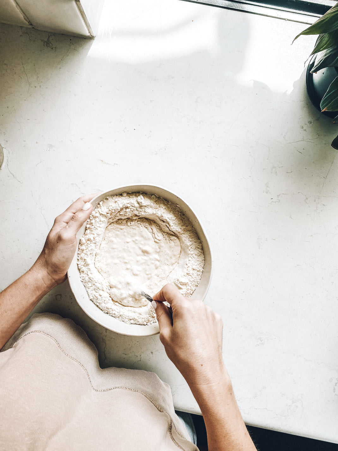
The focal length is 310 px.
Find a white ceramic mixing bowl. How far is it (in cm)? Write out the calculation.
Position in the image: (109, 319)
Opposite edges: (96, 321), (184, 201)
Size in pixels = sqrt((184 - 96)^2 + (321 - 201)^2) = 149 px
Actual size: about 25.0 cm
Depth = focal length * actual size / size in pixels = 310 * 25.0 / 149 = 52.0 cm
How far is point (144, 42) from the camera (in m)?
0.603
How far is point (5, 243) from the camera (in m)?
0.589
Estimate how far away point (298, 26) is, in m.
0.609
